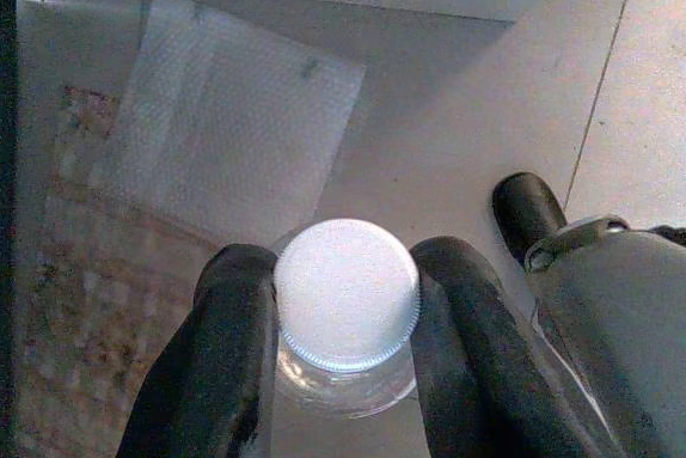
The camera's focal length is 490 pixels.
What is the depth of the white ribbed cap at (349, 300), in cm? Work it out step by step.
Actual span ~ 2.9 cm
Edges: (339, 219), (358, 371)
Apparent span = sqrt((358 - 339)**2 + (371 - 219)**2) = 153 px
Depth = focal length * actual span / apparent span = 490 * 2.9 / 153 = 9.3 cm
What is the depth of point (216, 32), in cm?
64.9
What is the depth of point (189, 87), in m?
0.68
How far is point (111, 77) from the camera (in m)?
0.71
